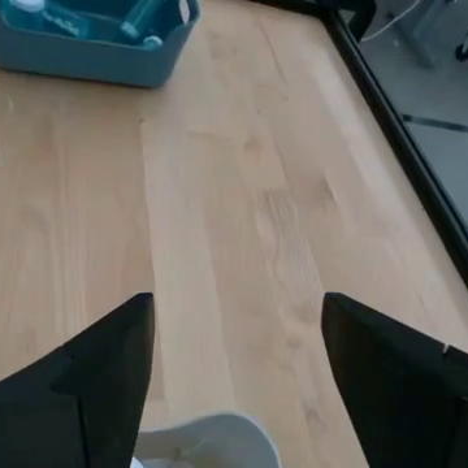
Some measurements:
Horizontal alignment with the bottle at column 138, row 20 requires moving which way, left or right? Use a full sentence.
The bottle at column 138, row 20 is positioned to the gripper's left.

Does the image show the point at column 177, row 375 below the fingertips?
Yes.

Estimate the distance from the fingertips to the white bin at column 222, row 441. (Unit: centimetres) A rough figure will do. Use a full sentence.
The straight-line distance between the gripper tips and the white bin is 11 centimeters.

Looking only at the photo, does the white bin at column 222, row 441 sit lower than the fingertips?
Yes.

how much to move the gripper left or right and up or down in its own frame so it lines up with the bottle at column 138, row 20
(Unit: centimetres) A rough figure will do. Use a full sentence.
In the gripper's frame, pointing the fingers straight at the bottle at column 138, row 20 calls for a shift of 7 centimeters to the left and 12 centimeters up.

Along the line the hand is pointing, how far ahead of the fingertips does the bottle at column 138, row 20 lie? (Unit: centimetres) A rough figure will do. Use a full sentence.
The fingertips would draw even with the bottle at column 138, row 20 after a forward move of 41 centimeters.

